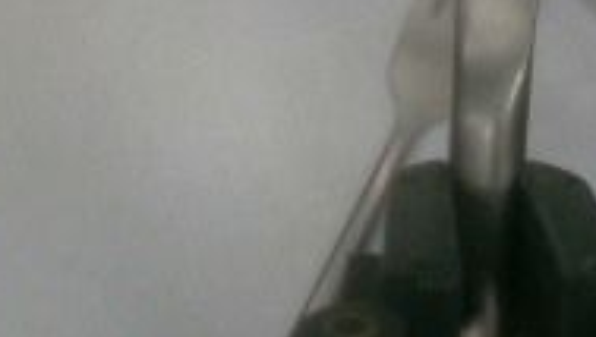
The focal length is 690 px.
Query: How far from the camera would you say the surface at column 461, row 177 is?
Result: 0.08 metres
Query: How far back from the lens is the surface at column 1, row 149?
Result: 0.19 metres
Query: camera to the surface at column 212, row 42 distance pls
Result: 0.19 metres
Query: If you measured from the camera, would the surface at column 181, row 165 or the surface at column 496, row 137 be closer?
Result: The surface at column 496, row 137
